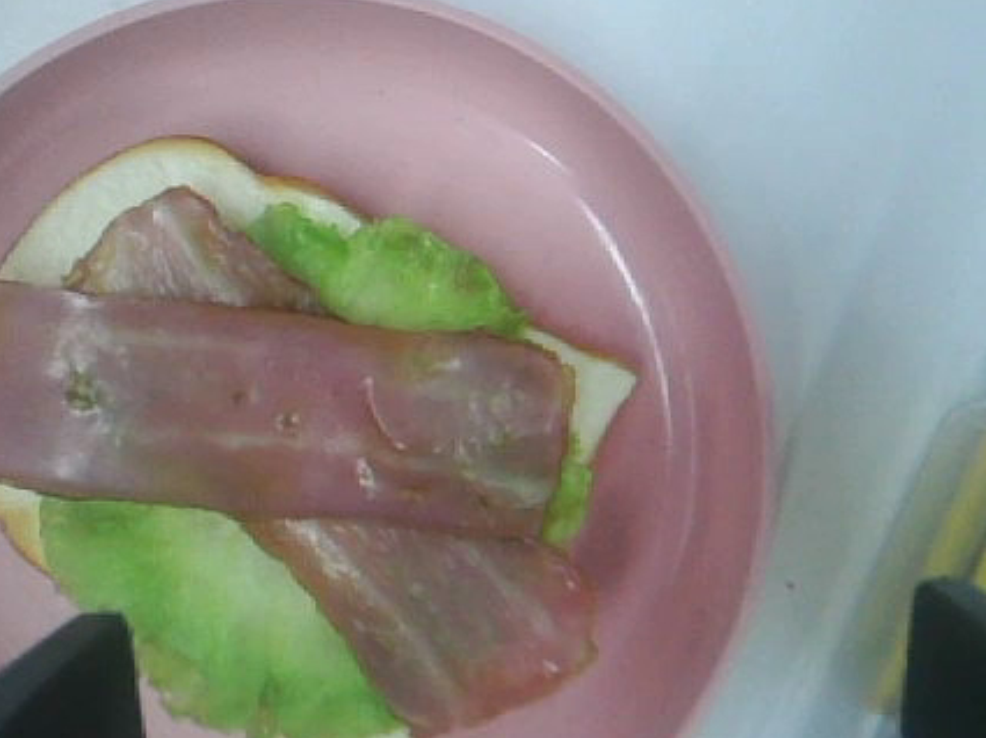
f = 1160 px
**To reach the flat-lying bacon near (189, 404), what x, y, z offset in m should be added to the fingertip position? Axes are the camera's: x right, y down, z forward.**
(-0.065, -0.026, 0.119)

